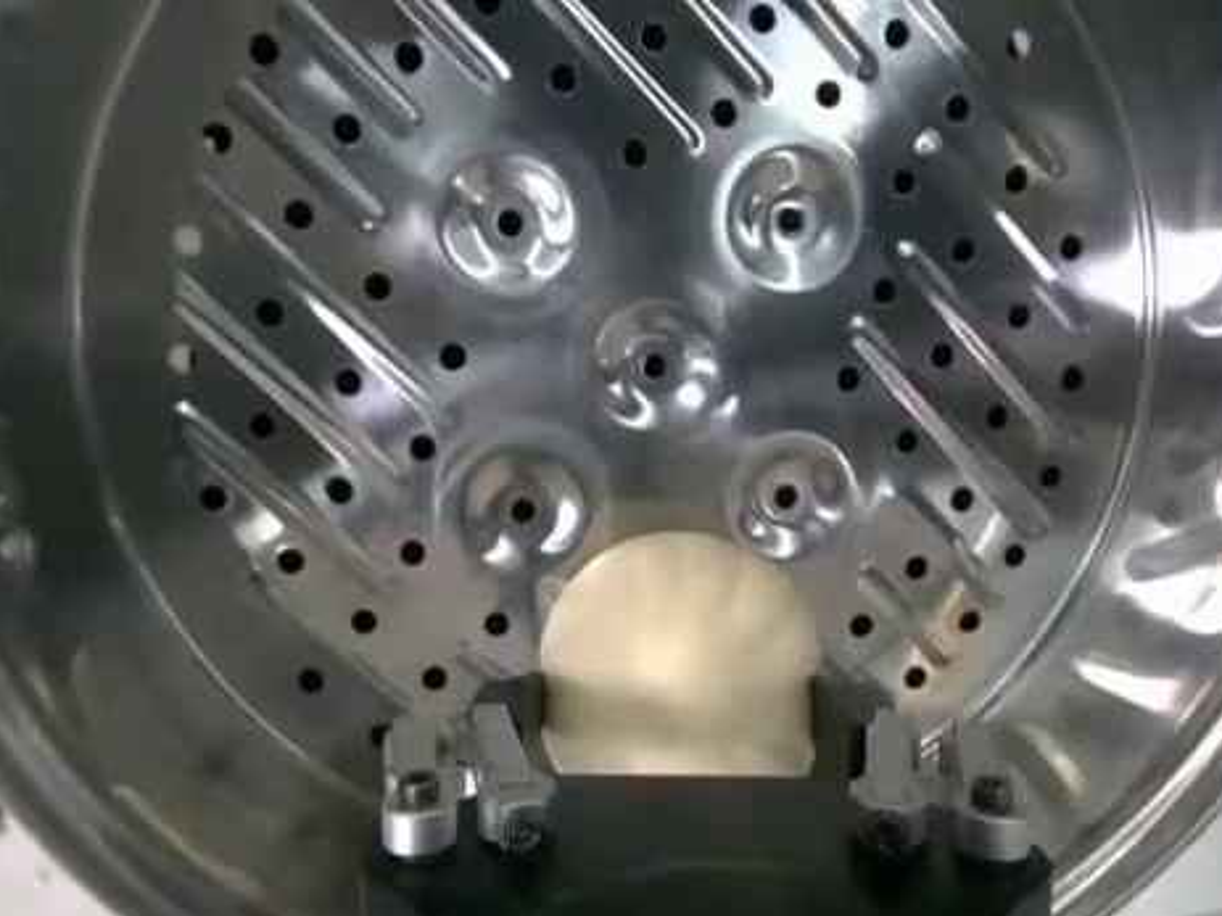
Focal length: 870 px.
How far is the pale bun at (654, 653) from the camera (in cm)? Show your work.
Physical size ~ 7.5 cm
Edge pixels: (542, 653), (819, 653)
Size in pixels = 819 - 542 = 277 px
Depth = focal length * physical size / size in pixels = 870 * 7.5 / 277 = 23.6 cm
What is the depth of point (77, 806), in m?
0.161
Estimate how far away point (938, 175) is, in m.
0.227
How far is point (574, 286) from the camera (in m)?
0.219
